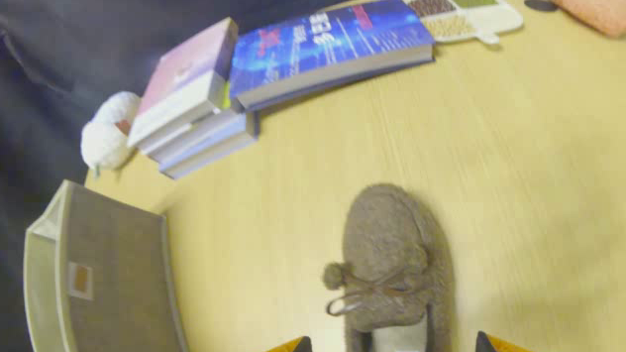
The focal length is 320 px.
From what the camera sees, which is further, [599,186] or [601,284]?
[599,186]

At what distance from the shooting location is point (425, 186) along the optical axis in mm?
303

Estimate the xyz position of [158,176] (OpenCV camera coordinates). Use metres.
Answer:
(-0.273, -0.010, 0.529)

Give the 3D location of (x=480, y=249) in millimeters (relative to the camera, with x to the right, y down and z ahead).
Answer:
(145, 72, 249)

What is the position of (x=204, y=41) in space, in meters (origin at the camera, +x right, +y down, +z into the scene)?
(-0.206, -0.274, 0.510)

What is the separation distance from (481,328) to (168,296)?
38.0 centimetres

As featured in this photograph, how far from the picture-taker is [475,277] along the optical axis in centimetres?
23.9

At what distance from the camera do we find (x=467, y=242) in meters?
0.257

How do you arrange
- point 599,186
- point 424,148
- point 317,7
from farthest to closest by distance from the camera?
point 317,7
point 424,148
point 599,186

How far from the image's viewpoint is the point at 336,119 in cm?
39.9

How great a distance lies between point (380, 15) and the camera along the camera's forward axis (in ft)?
1.376

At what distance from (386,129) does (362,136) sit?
30 mm

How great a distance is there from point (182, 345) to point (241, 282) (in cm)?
14.0

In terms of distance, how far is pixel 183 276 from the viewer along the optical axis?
1.296ft

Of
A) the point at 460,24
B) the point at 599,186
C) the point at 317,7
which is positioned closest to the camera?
the point at 599,186

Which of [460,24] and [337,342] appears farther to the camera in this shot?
[460,24]

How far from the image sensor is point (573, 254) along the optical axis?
0.674 feet

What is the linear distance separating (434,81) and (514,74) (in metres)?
0.101

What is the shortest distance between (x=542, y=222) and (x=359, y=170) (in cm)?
19.6

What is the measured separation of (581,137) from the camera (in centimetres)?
25.1

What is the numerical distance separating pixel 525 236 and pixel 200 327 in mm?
381

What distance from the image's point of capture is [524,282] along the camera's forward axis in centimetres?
21.6
